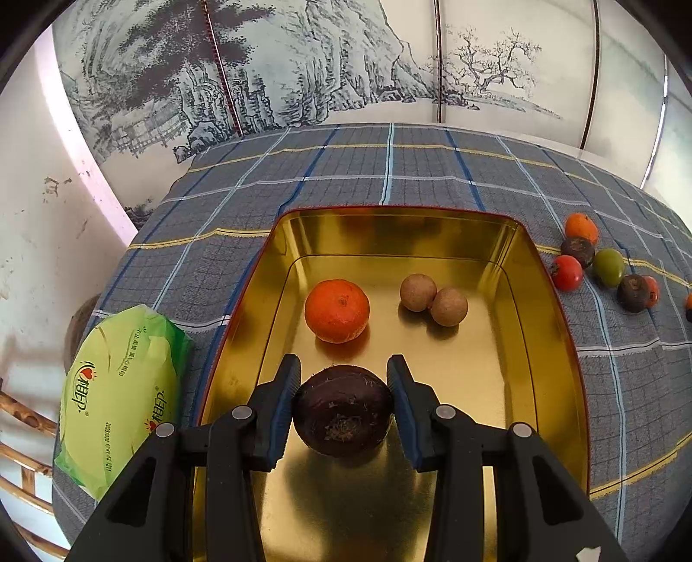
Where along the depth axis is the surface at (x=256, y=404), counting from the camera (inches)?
About 3.2in

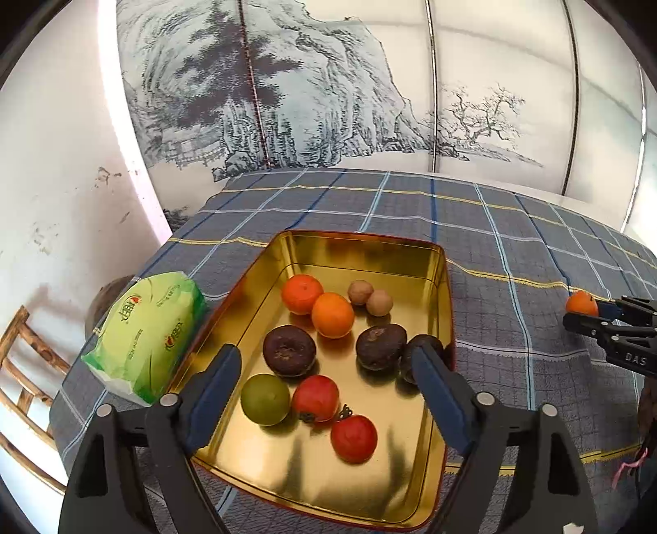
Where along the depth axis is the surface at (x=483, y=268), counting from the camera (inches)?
About 10.6in

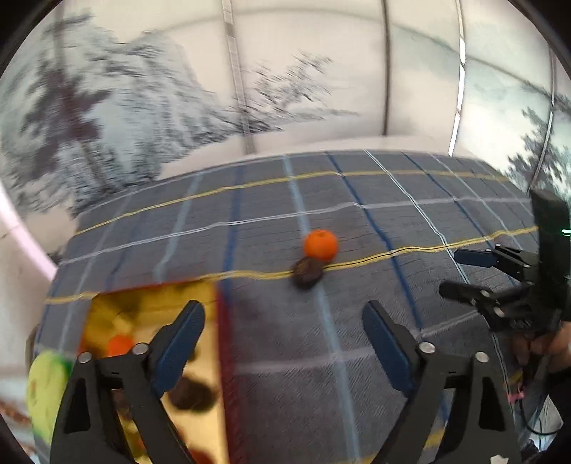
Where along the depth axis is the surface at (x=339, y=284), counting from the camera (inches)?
About 9.5in

